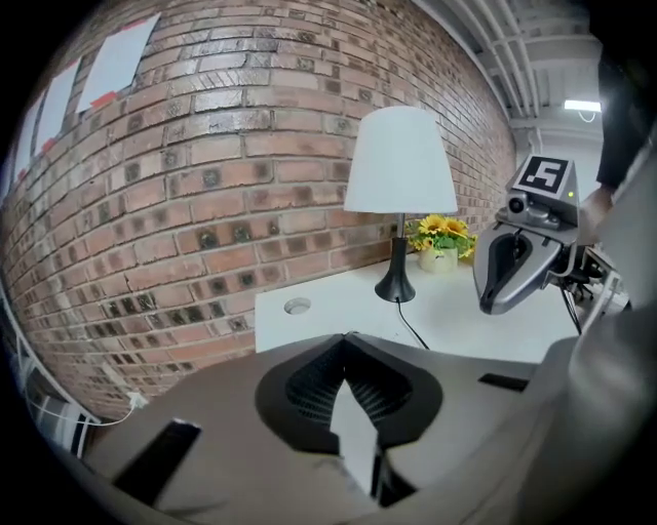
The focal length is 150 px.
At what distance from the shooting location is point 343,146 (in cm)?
35.1

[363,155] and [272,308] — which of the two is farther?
[272,308]

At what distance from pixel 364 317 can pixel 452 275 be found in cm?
32.3

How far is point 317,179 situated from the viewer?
0.35 metres

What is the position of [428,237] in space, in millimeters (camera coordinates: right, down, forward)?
(239, -53, 381)

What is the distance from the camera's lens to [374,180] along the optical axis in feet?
0.68

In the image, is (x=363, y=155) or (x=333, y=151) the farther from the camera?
(x=333, y=151)

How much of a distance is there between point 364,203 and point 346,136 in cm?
26.8

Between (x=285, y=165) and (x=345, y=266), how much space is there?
0.32m

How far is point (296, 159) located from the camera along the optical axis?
1.031 feet

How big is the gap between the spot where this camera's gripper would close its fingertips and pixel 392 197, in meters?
0.17

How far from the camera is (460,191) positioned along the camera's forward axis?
0.67 m

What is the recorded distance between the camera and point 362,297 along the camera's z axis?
343 mm

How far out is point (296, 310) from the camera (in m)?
0.33

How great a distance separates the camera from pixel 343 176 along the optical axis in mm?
380

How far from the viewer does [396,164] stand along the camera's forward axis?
0.19 m

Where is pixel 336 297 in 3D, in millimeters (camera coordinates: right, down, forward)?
(-7, 94, 348)

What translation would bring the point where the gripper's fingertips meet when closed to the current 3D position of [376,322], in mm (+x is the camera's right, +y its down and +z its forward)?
(60, 68, 159)

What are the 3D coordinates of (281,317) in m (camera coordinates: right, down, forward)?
(-0.115, 0.121, 0.286)

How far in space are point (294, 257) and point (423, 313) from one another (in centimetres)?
32.4

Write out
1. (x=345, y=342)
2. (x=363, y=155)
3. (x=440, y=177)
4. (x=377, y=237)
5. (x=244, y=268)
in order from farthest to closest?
(x=377, y=237) > (x=244, y=268) > (x=363, y=155) > (x=440, y=177) > (x=345, y=342)

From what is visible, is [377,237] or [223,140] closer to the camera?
[223,140]

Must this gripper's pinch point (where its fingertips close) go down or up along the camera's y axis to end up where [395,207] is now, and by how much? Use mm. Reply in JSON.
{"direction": "up", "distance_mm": 119}

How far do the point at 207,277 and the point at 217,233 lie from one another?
0.11m

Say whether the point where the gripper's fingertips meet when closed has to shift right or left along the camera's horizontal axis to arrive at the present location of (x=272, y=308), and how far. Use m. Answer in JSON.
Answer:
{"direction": "left", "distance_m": 0.154}

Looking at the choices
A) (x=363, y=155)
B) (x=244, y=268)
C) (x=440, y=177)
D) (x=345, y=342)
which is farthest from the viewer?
(x=244, y=268)

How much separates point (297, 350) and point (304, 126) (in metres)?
0.42
